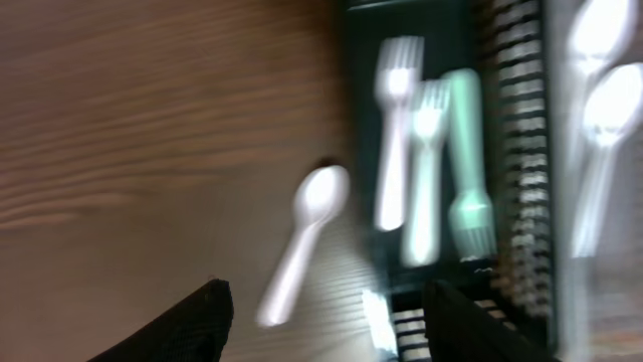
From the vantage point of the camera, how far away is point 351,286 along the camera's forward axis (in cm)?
30.8

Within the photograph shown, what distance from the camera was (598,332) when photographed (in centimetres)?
31.8

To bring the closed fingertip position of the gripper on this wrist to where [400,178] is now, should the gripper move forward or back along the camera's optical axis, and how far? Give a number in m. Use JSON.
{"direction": "forward", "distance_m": 0.189}

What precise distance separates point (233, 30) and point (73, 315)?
1.001ft

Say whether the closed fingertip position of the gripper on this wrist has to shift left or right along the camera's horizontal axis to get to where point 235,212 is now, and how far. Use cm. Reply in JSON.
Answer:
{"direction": "left", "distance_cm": 7.9}

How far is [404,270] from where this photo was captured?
30.1 centimetres

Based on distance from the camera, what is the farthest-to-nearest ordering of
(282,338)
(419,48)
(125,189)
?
(282,338)
(125,189)
(419,48)

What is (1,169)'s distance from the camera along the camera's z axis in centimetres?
28.8

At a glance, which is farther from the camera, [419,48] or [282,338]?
[282,338]

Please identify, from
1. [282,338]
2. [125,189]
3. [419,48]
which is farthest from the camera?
[282,338]

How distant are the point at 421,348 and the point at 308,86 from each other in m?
0.265

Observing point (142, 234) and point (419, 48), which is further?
point (142, 234)

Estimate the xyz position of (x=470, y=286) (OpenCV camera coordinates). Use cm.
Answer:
(13.7, 9.7, 30.2)

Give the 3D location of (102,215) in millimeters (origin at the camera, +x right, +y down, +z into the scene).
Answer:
(-201, 31, 295)

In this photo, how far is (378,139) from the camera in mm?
280

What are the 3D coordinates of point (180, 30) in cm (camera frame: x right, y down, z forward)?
(-12.0, -12.7, 27.2)

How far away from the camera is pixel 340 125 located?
0.936ft

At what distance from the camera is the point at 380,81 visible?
0.274 meters

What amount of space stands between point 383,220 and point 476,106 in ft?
0.416

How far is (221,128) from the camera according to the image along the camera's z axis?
0.934ft

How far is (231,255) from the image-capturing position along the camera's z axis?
0.302 metres

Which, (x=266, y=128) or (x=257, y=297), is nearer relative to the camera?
(x=266, y=128)

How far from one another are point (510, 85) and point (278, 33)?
0.187m

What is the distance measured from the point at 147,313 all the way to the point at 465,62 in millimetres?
368

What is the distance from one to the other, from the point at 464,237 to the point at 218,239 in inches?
8.82

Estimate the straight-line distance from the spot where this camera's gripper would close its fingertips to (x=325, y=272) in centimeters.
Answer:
21.6

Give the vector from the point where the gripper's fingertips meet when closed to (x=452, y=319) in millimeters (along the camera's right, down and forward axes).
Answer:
(31, -2, -21)
